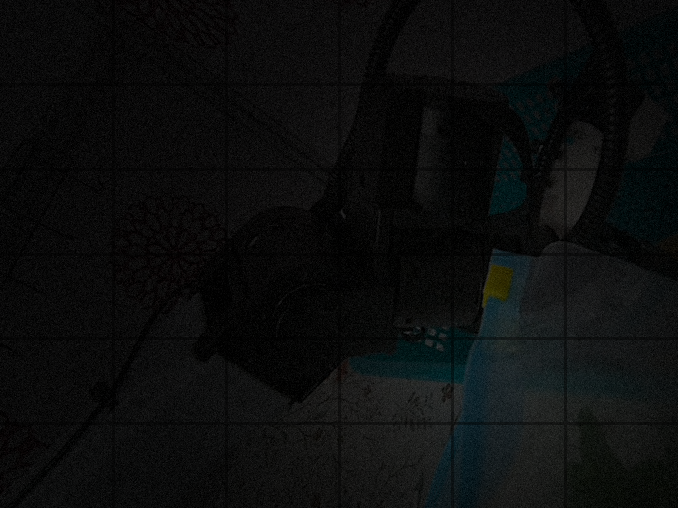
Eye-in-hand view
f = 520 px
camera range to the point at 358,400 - 60.7 cm.
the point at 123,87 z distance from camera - 83.6 cm.
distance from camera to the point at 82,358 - 77.8 cm.
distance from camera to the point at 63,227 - 78.0 cm.
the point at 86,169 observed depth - 80.0 cm.
